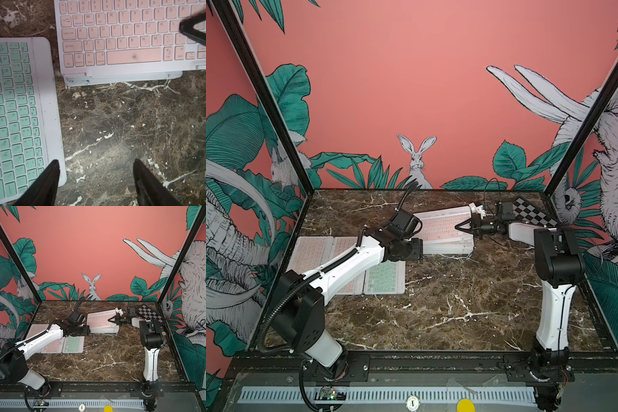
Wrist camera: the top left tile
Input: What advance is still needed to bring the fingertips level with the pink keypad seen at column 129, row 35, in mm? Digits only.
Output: 134
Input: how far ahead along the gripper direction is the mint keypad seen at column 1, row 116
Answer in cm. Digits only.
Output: 9.5
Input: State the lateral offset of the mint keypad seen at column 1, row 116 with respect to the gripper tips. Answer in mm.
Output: left by 153
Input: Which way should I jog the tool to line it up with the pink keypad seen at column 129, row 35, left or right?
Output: right
